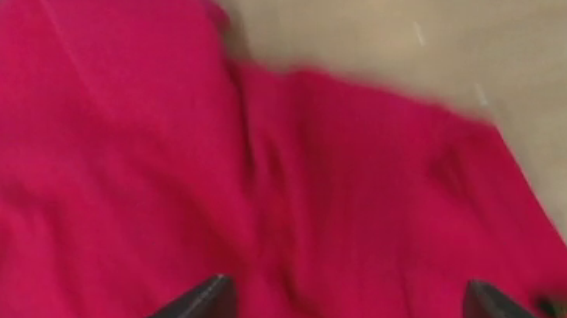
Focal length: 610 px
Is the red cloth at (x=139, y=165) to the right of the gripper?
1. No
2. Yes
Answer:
1. No
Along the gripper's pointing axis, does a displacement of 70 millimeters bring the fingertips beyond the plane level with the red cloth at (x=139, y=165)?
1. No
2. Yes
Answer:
1. No
